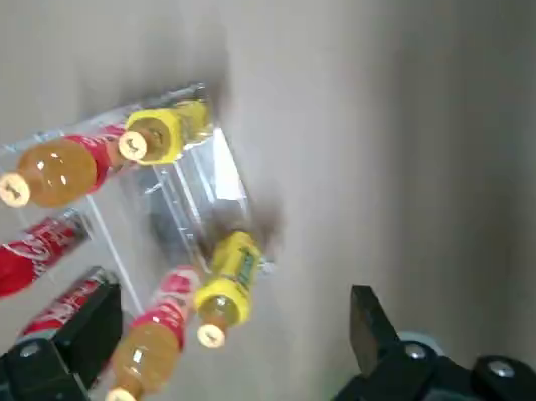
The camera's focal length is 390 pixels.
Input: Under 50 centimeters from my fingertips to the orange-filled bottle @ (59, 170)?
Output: Yes
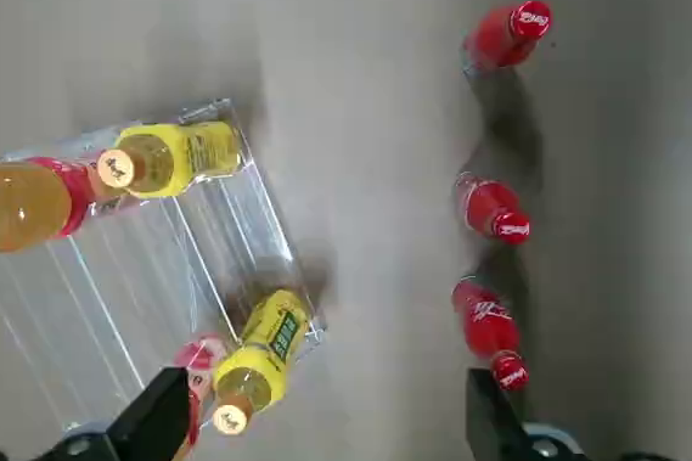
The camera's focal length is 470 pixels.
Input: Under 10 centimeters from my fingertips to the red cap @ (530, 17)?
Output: No
